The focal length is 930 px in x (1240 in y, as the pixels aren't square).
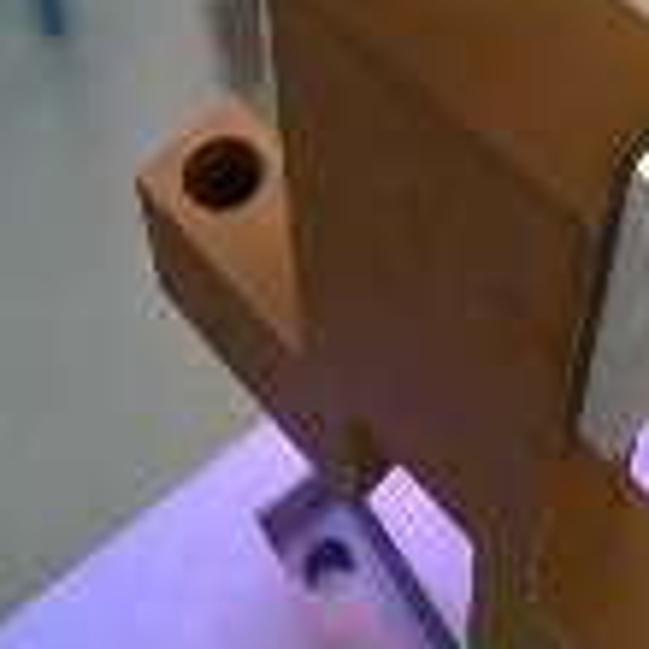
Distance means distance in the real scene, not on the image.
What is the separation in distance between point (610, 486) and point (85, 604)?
0.193 meters

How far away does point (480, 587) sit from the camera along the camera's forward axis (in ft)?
0.596

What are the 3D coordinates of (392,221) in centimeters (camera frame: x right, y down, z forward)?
(1.1, -1.2, 15.0)

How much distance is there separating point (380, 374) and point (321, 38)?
5.2 cm

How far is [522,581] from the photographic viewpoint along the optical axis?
167mm

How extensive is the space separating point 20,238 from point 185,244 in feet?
0.879

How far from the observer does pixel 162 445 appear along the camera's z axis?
0.400 metres

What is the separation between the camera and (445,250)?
0.464ft

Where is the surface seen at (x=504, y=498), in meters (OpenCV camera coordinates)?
(0.032, 0.023, 0.159)

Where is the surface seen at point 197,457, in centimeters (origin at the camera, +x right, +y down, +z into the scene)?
(-5.3, 4.3, 39.5)

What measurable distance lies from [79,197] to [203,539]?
21.1cm

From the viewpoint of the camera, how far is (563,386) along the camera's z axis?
0.433ft

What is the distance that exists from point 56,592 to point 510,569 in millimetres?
188

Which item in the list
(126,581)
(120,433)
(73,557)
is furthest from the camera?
(120,433)

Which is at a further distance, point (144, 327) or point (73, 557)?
point (144, 327)

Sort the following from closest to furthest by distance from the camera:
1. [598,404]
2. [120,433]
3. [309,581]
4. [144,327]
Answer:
[598,404] < [309,581] < [120,433] < [144,327]

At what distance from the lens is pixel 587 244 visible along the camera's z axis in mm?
116

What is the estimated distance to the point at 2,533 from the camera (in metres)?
0.386

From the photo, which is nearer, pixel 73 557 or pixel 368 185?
pixel 368 185

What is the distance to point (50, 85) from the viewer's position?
1.718 ft

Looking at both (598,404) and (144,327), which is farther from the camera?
(144,327)

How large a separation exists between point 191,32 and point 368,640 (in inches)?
12.48

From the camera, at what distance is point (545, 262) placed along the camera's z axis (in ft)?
0.404
